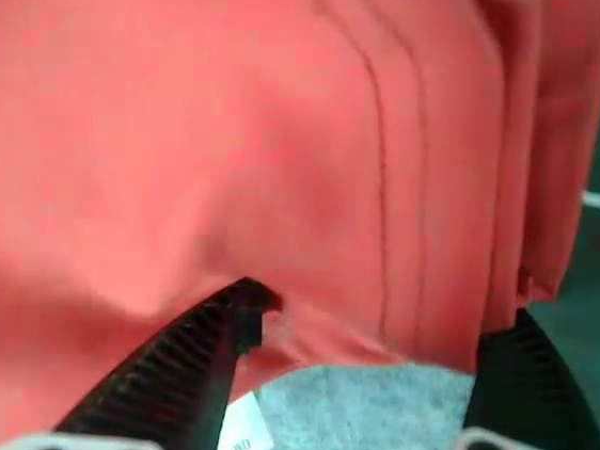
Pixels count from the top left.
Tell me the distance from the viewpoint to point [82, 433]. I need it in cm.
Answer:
8 centimetres.
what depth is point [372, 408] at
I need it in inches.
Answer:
6 inches.
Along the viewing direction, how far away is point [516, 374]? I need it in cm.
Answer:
9 centimetres.
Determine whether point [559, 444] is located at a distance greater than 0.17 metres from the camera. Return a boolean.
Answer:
False
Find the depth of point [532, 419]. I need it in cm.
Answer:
8 centimetres.
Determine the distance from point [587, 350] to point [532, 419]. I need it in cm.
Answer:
5 centimetres.
